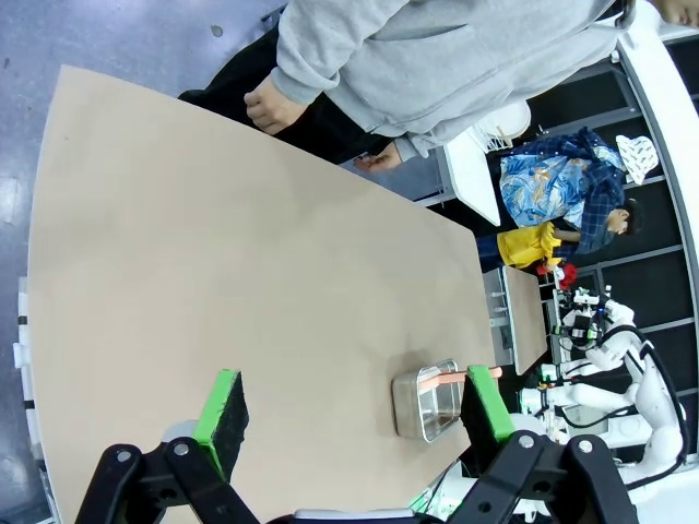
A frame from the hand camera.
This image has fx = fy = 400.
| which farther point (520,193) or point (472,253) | Point (520,193) |
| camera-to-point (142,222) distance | 34.5 cm |
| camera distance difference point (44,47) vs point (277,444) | 48.2 cm |
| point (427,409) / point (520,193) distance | 148.2 cm |
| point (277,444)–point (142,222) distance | 28.5 cm |
